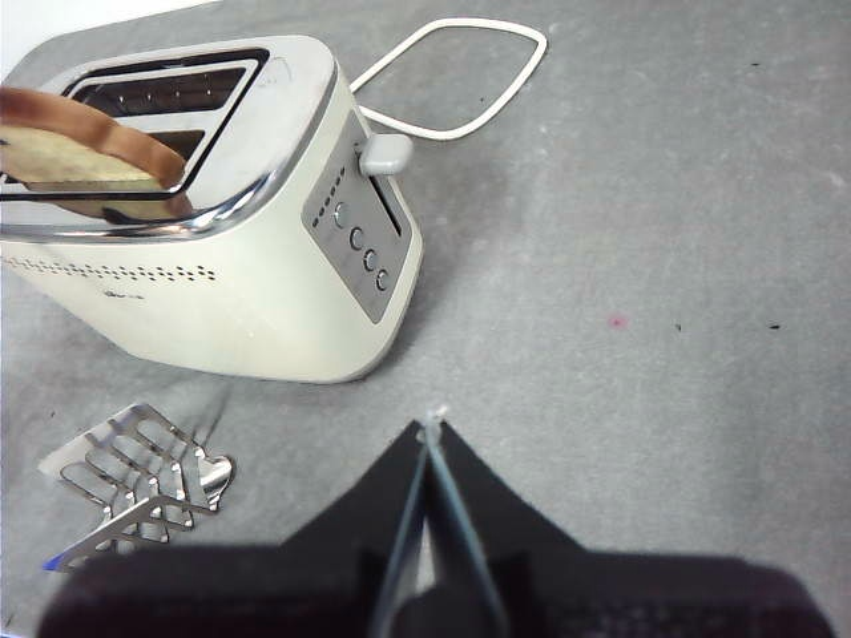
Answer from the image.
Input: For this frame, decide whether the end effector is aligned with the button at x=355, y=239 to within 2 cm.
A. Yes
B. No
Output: B
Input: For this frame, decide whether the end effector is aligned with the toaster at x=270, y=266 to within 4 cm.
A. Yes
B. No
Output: B
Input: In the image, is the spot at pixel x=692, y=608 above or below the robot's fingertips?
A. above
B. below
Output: B
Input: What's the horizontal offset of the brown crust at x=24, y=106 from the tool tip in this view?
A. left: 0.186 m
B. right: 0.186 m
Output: A
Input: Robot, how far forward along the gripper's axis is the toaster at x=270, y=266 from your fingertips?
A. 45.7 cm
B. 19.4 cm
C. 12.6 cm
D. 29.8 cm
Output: B
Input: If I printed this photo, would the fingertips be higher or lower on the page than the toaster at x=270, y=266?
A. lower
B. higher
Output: A
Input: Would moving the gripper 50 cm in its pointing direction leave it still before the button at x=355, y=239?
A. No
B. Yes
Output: A
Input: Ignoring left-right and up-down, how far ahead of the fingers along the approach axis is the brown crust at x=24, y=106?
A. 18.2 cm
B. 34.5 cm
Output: A
